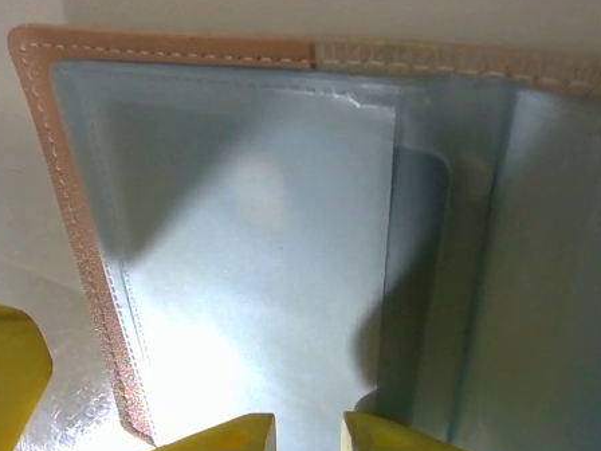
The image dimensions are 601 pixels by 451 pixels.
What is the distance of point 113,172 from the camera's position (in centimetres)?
10.1

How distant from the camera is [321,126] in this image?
75mm

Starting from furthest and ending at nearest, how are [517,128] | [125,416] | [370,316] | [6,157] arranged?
[125,416], [6,157], [370,316], [517,128]

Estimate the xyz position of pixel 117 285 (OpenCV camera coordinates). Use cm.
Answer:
(-4.1, 1.3, 11.8)

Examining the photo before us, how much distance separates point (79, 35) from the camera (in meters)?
0.093

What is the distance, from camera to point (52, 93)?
4.00 inches

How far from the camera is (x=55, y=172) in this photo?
112 mm

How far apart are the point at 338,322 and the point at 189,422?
0.063m

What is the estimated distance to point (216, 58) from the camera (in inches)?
3.17

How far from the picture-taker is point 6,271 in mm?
148

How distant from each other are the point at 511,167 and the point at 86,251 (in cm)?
9.3

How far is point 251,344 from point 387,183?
0.154 feet

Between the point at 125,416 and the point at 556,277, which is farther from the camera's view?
the point at 125,416

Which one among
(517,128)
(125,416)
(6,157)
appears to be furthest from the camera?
(125,416)

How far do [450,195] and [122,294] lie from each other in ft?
0.263

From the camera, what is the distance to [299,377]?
0.331 feet

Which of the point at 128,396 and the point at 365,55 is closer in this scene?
the point at 365,55

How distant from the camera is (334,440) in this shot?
10.6 cm

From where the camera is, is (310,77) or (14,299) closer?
(310,77)

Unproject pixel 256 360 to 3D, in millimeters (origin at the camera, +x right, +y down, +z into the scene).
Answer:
(-9, 27, 105)

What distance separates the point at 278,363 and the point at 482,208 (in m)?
0.052

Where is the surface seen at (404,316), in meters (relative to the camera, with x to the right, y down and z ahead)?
(0.016, 0.014, 0.082)
